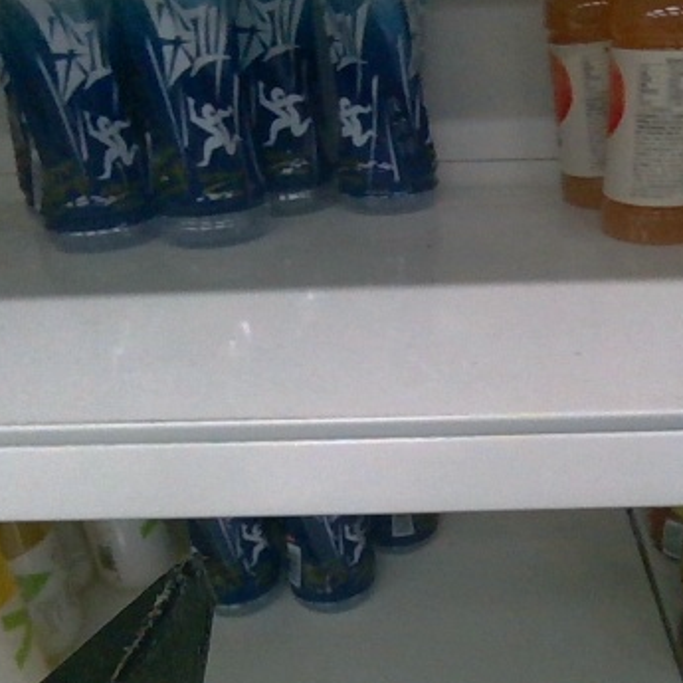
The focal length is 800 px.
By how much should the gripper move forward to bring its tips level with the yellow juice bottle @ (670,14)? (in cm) about 37.3 cm
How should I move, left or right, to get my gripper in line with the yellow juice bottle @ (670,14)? right
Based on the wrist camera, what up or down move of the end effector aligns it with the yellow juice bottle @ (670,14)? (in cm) up: 4.1 cm
